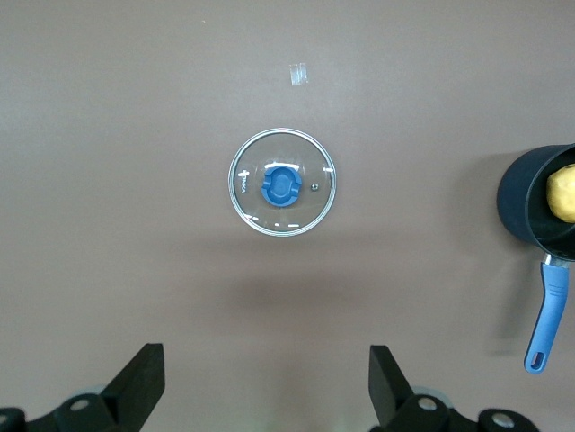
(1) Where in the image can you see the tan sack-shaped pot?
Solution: This image doesn't seem to have a tan sack-shaped pot in it.
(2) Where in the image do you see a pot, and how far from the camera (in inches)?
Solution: (536, 210), 21.5 in
